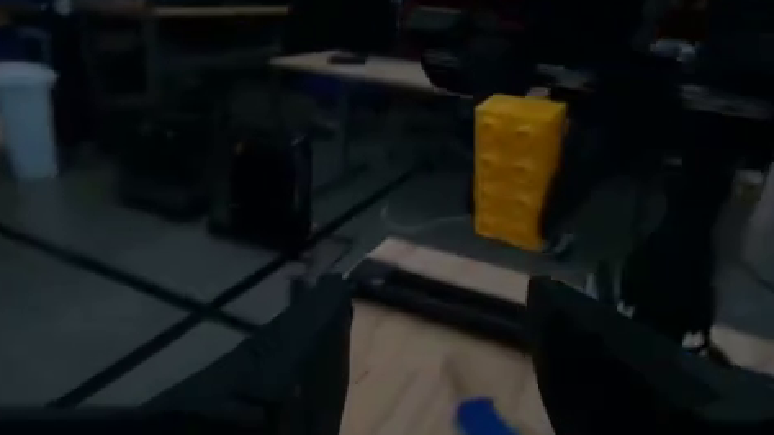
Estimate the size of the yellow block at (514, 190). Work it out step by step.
Actual size ≈ 6.4 cm
Edges: (510, 245), (523, 97)
Apparent size = sqrt((523 - 510)^2 + (245 - 97)^2) = 149 px
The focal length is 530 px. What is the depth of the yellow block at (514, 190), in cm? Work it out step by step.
Depth = focal length * actual size / apparent size = 530 * 6.4 / 149 = 22.8 cm
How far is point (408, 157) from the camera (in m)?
3.801
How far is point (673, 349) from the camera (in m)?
0.075
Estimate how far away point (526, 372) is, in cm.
59.6
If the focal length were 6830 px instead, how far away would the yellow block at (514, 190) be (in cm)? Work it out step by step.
Depth = focal length * actual size / apparent size = 6830 * 6.4 / 149 = 293.4 cm
